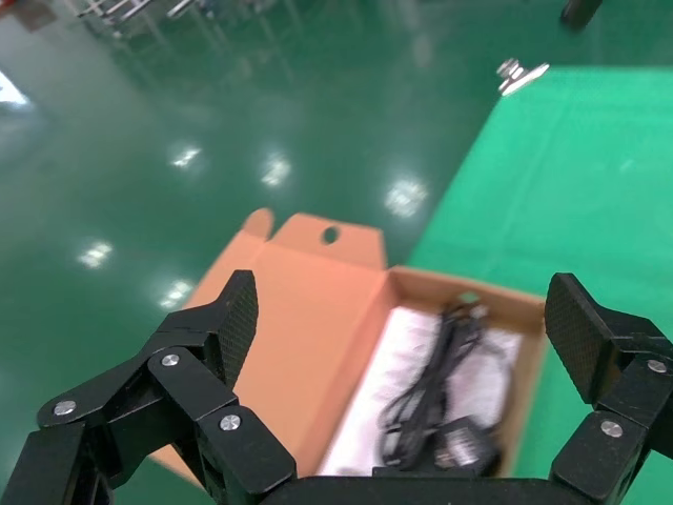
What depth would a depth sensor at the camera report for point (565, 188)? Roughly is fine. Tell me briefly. Roughly 0.52 m from the viewpoint.
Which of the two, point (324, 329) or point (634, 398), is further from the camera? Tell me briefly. I think point (324, 329).
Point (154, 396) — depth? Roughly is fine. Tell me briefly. Point (154, 396) sits about 0.11 m away.
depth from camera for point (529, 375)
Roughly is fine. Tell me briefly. Approximately 0.41 m.
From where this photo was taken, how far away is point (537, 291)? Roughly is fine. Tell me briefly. Looks like 0.45 m.
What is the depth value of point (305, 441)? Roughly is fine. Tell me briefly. Roughly 0.44 m.
